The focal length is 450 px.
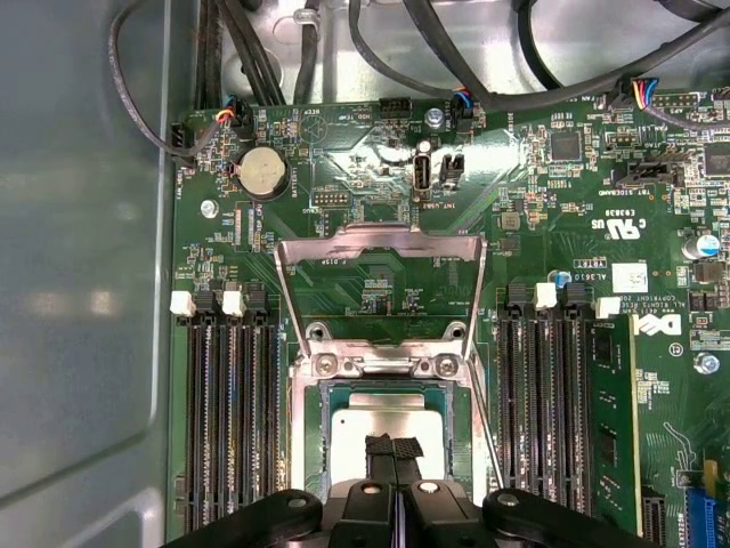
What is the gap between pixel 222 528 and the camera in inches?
3.50

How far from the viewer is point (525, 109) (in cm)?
17.5

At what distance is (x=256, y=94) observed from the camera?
204 mm

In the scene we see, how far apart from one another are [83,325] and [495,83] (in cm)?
18.7

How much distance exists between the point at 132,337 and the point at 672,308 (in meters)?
0.205

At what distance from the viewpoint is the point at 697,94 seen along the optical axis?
0.579ft

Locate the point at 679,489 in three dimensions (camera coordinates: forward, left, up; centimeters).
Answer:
(16.7, -11.8, -7.8)

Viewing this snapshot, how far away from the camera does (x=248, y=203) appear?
19.0 cm

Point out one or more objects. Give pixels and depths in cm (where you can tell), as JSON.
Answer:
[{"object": "green motherboard", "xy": [570, 230], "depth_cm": 17.7}, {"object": "cpu cover", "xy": [382, 239]}]

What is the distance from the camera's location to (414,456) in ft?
0.452

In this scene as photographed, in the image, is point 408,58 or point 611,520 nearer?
point 611,520

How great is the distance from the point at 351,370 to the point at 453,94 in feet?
0.363

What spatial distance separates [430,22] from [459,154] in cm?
5.1

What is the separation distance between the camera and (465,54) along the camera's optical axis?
20.0cm

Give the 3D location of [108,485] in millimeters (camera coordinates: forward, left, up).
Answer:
(152, 87, -70)

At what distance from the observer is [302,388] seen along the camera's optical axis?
0.590 ft

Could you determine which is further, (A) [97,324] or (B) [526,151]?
(B) [526,151]

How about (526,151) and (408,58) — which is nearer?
(526,151)
